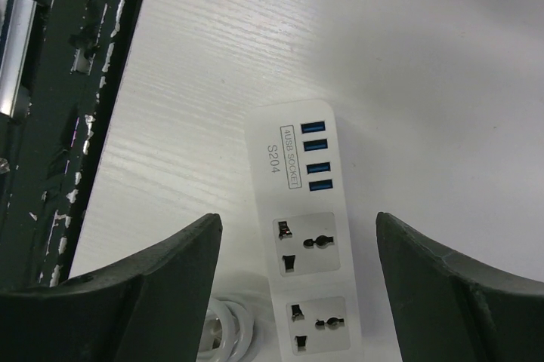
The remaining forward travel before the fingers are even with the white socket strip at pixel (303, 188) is 1.1 in.
